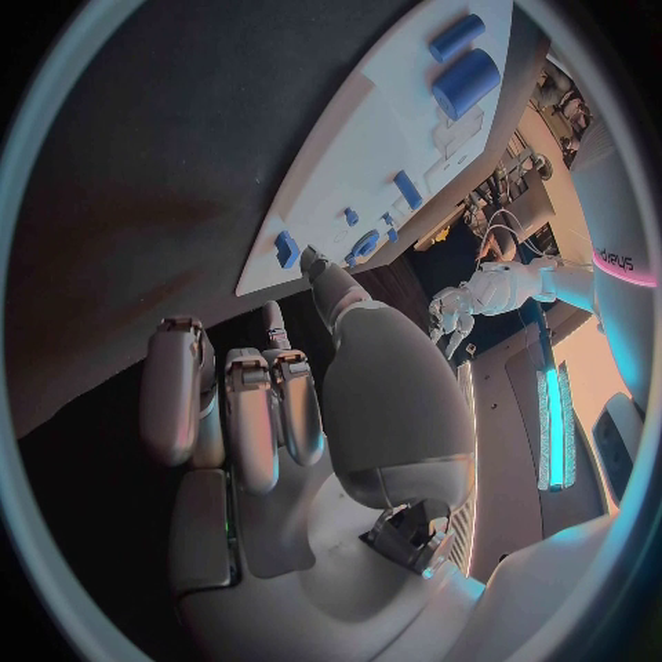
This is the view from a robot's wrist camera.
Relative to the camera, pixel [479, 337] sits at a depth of 267.1 centimetres.
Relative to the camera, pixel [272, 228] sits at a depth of 15.1 centimetres.
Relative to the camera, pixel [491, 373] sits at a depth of 213.4 centimetres.
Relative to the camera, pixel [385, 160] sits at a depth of 14.4 centimetres.
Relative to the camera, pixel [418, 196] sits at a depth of 16.5 centimetres.
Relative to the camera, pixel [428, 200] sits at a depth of 33.8 centimetres.
